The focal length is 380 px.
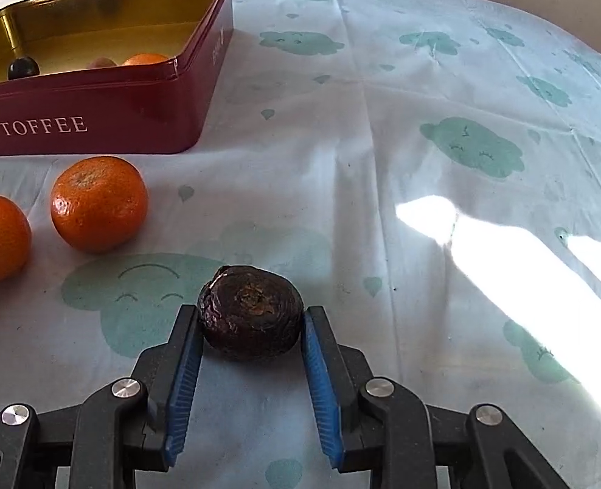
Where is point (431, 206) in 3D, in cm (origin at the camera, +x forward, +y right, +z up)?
(17.1, 6.3, 1.7)

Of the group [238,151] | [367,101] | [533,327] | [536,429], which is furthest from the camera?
[367,101]

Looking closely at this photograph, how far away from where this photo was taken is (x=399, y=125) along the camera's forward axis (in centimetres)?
20.3

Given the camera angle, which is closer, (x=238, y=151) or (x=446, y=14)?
(x=238, y=151)

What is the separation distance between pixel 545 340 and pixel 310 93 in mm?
185

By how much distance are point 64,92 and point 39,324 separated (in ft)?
0.356

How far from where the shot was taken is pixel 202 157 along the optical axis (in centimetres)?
17.7

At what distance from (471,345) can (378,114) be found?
13.8 centimetres

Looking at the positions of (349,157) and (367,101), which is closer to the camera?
(349,157)

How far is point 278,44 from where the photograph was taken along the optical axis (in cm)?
25.5

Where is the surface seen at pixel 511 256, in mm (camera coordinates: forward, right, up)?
(159, 101, -7)

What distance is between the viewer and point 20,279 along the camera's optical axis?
0.128 meters

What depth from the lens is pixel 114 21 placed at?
26.4 centimetres

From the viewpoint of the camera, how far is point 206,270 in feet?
0.465

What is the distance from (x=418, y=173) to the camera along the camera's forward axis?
182 mm

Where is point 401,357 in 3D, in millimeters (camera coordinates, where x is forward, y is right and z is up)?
(127, 37, -40)

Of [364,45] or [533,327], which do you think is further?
[364,45]

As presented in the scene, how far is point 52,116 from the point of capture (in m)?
0.152

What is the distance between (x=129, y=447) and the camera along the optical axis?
0.060 metres

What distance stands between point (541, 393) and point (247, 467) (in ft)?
0.382

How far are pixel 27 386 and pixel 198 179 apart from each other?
0.118 metres

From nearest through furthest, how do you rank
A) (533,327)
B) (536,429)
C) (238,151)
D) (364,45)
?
(536,429), (533,327), (238,151), (364,45)

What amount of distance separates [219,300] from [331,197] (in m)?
0.080
